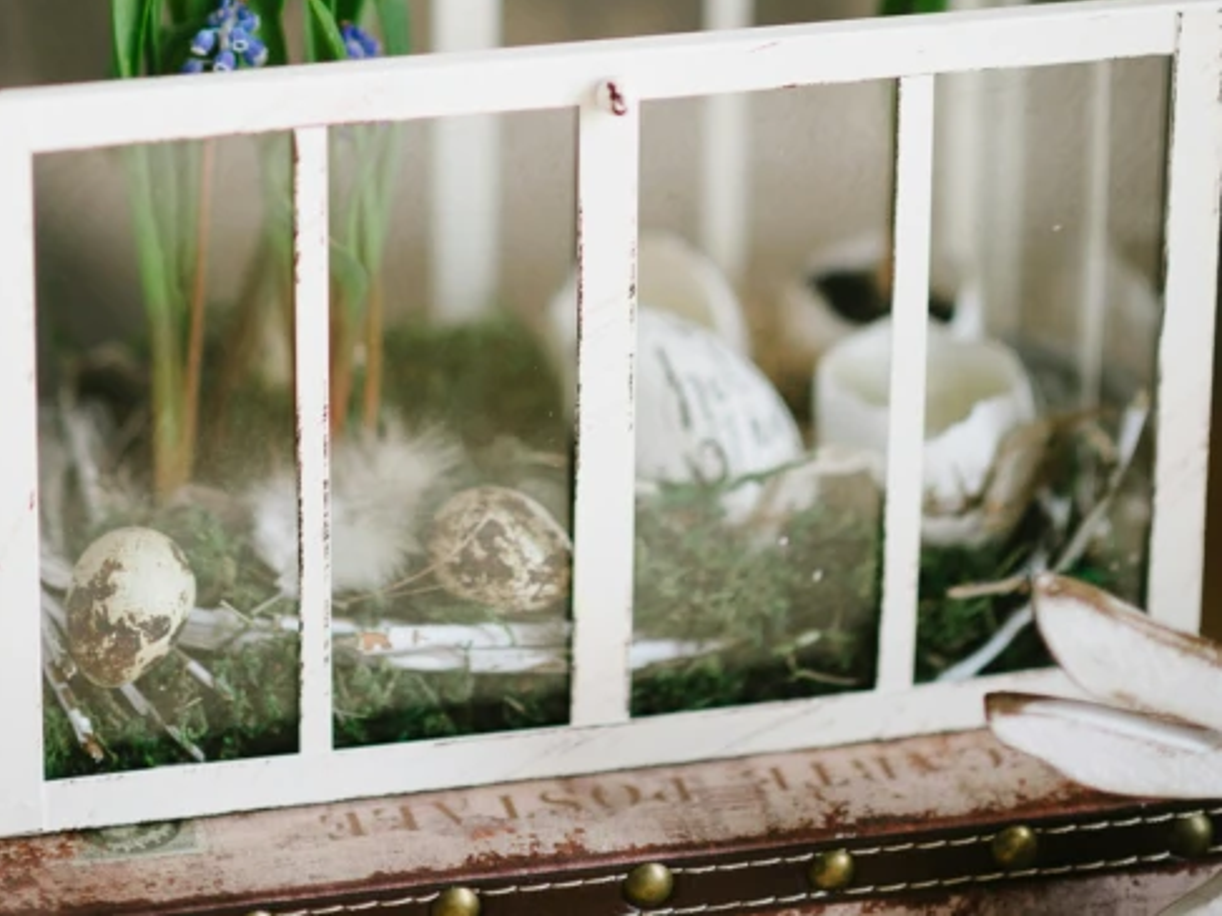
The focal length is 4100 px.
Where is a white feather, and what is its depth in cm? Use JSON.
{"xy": [362, 508], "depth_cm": 95.5}
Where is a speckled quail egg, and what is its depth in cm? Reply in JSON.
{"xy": [126, 603], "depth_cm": 93.9}
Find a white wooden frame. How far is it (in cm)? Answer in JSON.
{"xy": [603, 337], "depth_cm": 94.8}
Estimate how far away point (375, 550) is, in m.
0.956
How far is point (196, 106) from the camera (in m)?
0.912
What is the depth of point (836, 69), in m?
0.949
